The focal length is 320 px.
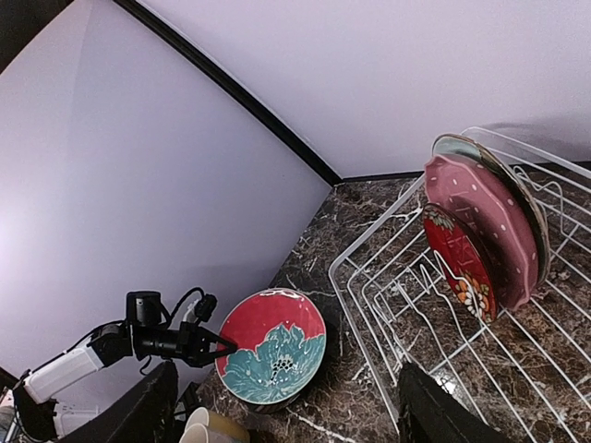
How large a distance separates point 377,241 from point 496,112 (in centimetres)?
32.6

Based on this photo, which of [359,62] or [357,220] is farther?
[357,220]

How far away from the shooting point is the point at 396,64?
440mm

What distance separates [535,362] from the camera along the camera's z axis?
9.67 inches

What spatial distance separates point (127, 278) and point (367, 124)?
66.4cm

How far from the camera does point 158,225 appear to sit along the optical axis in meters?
0.737

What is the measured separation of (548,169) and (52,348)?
1109mm

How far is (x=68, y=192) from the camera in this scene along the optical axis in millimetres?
635

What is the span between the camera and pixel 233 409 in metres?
0.585

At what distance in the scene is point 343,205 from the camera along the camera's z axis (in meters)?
0.786

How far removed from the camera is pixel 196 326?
544 mm

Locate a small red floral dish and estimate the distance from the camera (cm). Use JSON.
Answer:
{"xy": [457, 263], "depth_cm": 32.7}

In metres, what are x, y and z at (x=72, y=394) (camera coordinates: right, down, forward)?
(-0.585, 0.470, 0.636)

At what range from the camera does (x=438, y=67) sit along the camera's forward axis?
395 millimetres

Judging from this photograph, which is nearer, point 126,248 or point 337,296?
point 337,296

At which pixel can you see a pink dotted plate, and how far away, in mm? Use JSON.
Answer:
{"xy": [489, 231], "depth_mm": 287}

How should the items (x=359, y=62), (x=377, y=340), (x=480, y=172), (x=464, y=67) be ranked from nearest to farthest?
(x=480, y=172) < (x=464, y=67) < (x=377, y=340) < (x=359, y=62)

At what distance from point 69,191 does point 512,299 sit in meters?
0.858

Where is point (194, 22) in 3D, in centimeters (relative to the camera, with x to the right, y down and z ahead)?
(-22.1, -47.6, 62.9)
